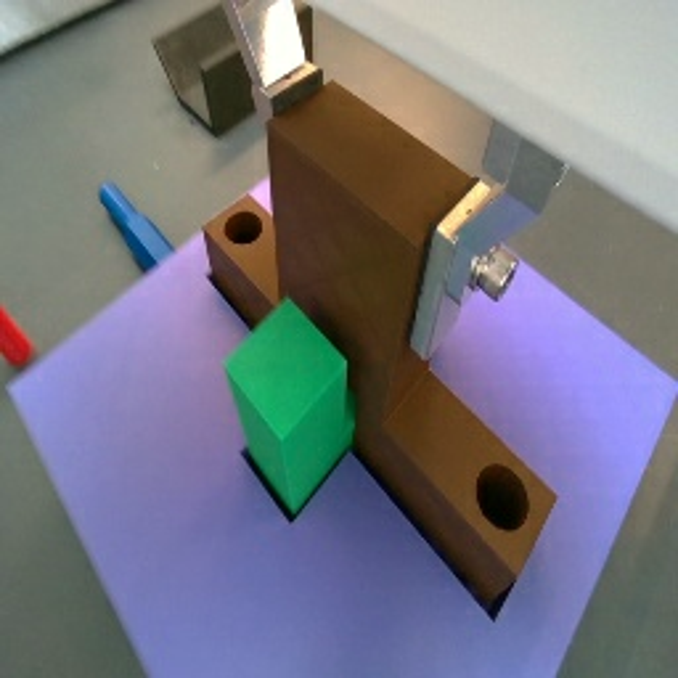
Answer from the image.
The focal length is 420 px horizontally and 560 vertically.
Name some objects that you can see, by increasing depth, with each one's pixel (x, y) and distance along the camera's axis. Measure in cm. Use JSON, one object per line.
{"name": "green block", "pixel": [287, 380], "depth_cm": 13.3}
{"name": "purple board", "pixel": [133, 422], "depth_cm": 18.8}
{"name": "blue plastic peg", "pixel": [144, 242], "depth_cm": 28.3}

